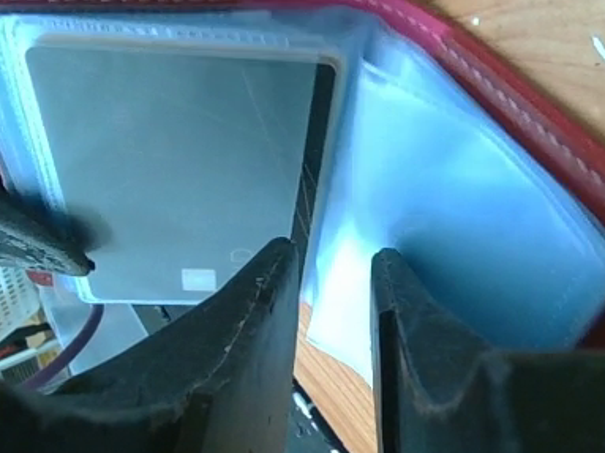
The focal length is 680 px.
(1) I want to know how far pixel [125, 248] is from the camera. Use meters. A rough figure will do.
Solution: 0.17
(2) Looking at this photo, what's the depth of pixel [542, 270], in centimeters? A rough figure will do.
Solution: 11
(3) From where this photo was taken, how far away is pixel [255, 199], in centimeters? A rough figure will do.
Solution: 16
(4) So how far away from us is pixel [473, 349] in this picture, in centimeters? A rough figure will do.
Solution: 9
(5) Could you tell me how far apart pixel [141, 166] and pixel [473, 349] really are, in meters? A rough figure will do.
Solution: 0.09
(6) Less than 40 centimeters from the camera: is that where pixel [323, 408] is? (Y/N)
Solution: Y.
